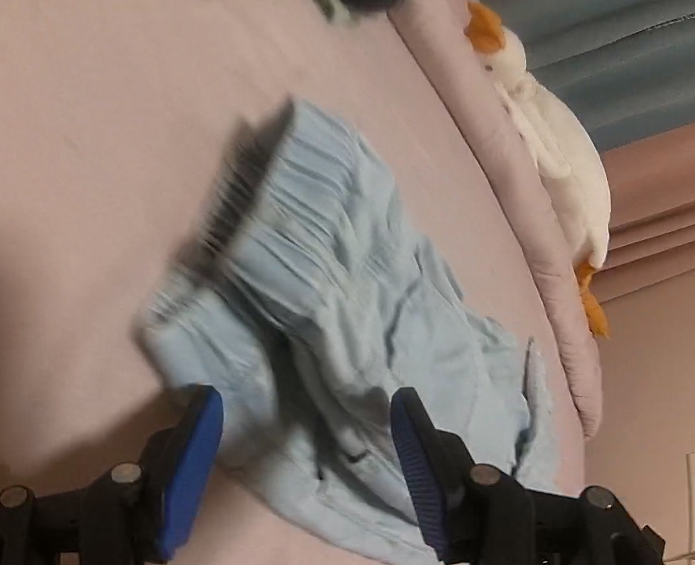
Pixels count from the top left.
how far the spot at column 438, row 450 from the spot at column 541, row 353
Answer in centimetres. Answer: 61.1 cm.
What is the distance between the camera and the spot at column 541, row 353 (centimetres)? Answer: 61.1 cm.
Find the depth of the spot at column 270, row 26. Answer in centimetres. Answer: 22.3 cm.
